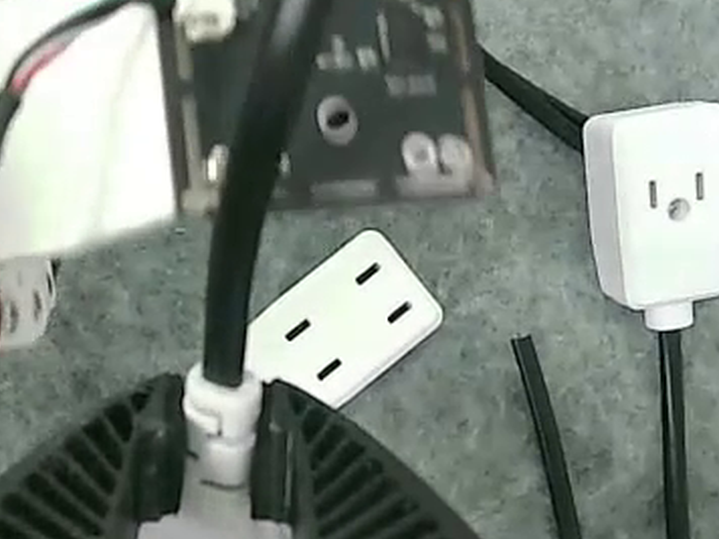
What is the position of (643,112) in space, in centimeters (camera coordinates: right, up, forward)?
(7.0, 3.9, 23.4)

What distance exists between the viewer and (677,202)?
235mm

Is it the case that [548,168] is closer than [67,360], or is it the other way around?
[67,360]

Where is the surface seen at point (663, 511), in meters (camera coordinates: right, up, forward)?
(0.079, -0.063, 0.248)

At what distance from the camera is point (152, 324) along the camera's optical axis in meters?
0.232

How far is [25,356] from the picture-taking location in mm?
226

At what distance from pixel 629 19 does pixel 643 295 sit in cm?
8.2

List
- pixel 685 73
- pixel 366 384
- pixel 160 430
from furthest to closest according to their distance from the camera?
pixel 685 73
pixel 366 384
pixel 160 430

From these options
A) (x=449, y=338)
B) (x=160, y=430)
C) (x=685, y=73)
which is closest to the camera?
(x=160, y=430)

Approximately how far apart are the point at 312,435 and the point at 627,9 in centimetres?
19.0

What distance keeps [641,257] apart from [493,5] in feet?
0.268

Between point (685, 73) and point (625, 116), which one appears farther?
point (685, 73)

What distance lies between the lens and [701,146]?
0.231 m

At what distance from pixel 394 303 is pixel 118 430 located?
11.3 cm

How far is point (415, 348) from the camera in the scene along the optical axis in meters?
0.242

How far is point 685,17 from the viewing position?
268mm

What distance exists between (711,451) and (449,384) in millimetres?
72

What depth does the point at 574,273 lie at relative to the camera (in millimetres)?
253

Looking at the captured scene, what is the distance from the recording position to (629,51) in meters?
0.264

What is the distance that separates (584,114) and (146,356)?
0.137 m

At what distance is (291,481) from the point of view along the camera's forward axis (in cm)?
11.4

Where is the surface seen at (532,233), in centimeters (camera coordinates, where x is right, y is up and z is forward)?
(4.7, 1.0, 25.2)
